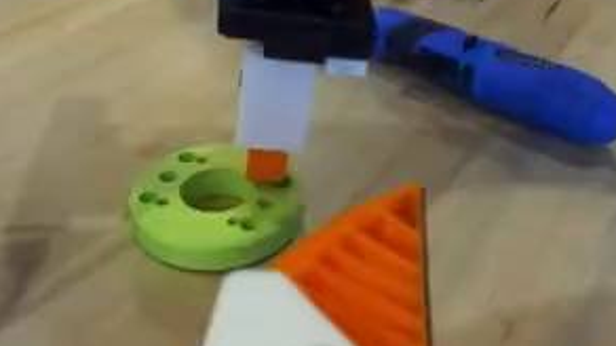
Point <152, 184> appears at a camera distance of 17 in.
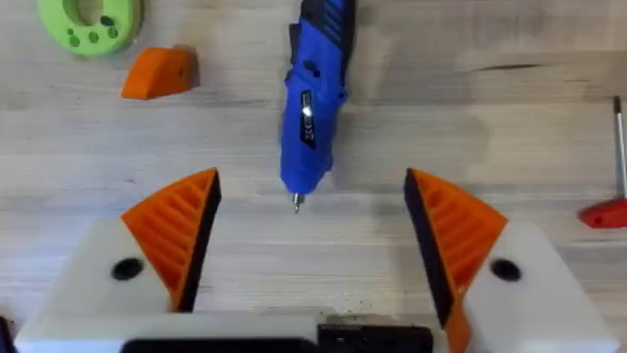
Point <16, 60> appears at a camera distance of 15 in.
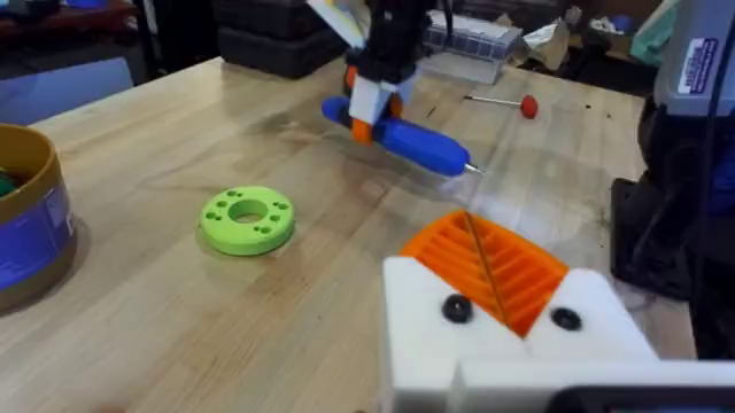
Point <284, 221> appears at a camera distance of 16 in.
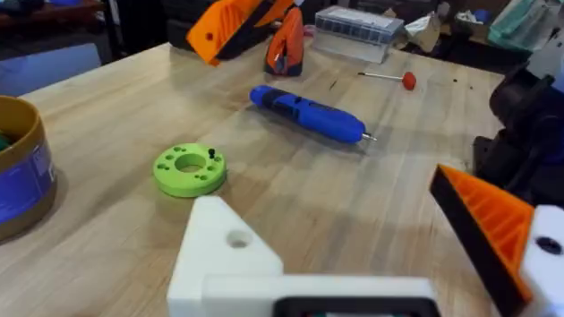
Point <331, 12> appears at a camera distance of 33 in.
